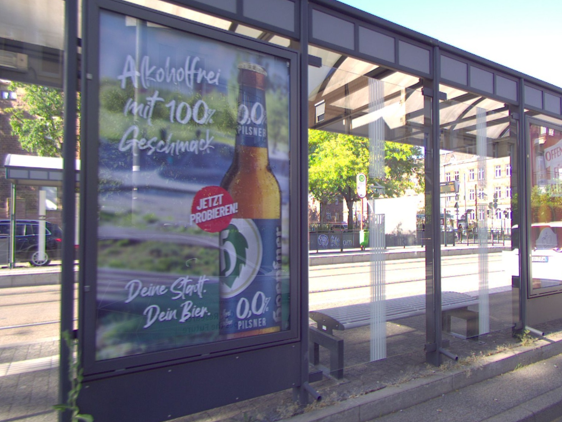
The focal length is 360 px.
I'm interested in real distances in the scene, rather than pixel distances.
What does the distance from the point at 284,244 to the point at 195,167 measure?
73 cm

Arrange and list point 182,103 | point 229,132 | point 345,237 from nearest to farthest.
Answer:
point 182,103
point 229,132
point 345,237

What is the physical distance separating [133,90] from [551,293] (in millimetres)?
4684

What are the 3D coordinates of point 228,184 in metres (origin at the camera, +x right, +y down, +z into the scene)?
(-0.32, -0.16, 2.23)

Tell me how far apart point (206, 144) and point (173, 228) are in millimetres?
513

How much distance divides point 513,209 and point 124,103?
12.7 ft

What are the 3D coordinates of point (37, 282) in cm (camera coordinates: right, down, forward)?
(-619, 176, 920)

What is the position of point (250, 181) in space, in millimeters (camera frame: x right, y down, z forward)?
(-194, -178, 2311)

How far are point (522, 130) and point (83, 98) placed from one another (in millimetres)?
4118

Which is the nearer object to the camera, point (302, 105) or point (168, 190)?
point (168, 190)

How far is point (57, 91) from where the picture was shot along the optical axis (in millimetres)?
1713

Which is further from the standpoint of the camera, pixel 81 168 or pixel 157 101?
pixel 157 101

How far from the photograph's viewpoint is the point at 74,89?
1.78m

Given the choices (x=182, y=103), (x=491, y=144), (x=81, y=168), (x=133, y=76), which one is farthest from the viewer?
(x=491, y=144)

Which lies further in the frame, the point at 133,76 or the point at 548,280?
the point at 548,280

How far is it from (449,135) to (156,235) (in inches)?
223

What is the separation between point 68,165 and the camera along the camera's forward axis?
174 centimetres

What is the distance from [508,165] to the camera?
3876 millimetres

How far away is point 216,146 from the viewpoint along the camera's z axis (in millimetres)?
2200

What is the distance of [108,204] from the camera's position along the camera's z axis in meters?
1.90

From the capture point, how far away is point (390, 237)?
19.0 m

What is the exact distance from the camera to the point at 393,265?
40.6ft

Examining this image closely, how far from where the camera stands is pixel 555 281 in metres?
4.21
